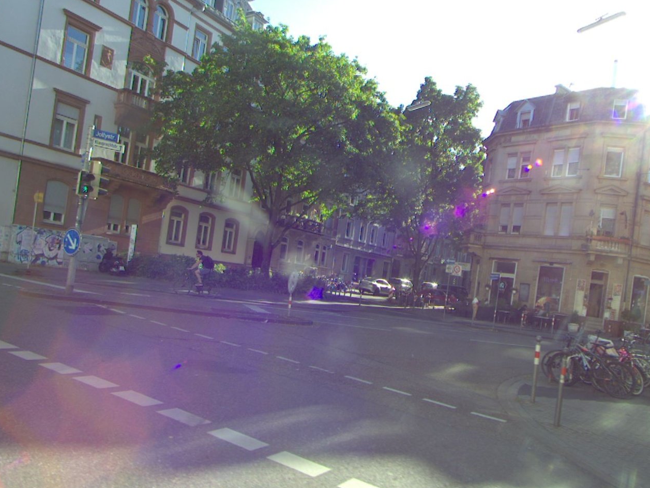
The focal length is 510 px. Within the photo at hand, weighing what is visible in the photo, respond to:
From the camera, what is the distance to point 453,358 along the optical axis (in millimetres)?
12373

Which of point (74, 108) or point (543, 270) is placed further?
point (543, 270)

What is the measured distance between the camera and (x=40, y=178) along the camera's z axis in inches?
1069

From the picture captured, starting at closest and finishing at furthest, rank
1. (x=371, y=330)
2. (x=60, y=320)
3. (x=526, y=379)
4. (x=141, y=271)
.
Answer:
(x=60, y=320)
(x=526, y=379)
(x=371, y=330)
(x=141, y=271)

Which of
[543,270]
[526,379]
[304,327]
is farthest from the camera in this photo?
[543,270]

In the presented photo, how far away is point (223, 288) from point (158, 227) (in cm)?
1400

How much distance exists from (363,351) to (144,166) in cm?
2511

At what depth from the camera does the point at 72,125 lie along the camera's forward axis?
1130 inches

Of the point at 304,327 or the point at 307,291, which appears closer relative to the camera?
the point at 304,327

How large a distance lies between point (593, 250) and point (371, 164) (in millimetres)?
14326

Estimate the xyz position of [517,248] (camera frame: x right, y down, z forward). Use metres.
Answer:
(12.89, 0.29, 33.33)

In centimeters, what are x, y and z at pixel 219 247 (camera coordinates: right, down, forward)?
(-757, 27, 3747)

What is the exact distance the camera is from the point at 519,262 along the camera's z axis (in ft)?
109

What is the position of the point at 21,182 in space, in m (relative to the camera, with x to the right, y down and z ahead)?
(-15.01, -2.87, 26.49)

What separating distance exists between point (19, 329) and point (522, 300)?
3001 centimetres

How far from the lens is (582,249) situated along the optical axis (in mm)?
29904

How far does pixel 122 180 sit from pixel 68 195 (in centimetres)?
283

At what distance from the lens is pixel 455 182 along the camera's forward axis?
33847 millimetres

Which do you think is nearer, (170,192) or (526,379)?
(526,379)

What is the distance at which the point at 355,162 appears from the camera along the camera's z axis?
24.2 metres

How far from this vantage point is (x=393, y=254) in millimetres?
59236

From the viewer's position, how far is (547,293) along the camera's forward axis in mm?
34001

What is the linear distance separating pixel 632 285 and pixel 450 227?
14.8m
